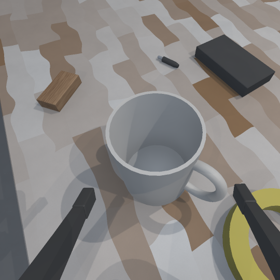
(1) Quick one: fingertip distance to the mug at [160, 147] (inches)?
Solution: Around 6.4 in
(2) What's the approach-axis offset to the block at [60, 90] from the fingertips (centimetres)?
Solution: Around 21.4 cm
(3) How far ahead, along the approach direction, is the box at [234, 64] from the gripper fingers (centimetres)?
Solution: Around 26.3 cm
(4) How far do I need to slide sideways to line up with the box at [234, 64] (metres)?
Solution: Right 0.120 m
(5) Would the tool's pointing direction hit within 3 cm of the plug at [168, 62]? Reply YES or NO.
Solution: NO
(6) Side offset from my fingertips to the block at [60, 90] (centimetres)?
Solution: Left 15.2 cm
